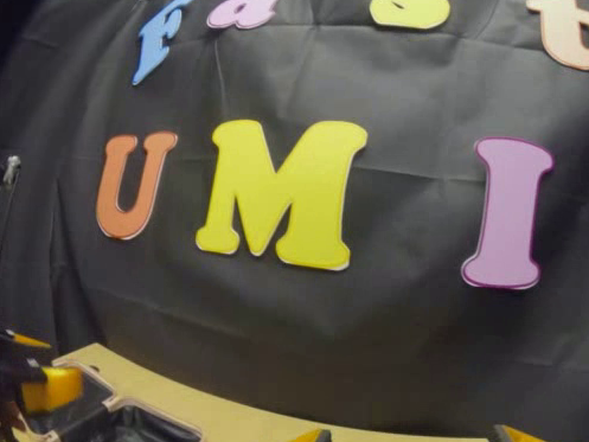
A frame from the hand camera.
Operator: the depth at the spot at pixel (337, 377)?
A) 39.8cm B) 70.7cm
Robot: B
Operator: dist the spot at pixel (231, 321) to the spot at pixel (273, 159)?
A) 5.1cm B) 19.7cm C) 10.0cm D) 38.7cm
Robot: D
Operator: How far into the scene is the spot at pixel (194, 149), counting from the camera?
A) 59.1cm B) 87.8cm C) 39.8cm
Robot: B
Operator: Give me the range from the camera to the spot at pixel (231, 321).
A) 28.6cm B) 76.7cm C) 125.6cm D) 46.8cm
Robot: B
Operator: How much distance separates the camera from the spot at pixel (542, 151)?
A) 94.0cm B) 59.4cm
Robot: B
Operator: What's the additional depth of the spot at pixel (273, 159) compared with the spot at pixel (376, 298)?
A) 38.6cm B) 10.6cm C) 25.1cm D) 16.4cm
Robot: B
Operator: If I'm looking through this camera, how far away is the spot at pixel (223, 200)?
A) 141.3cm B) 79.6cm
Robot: B
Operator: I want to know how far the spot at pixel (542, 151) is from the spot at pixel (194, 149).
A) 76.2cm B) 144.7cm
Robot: A
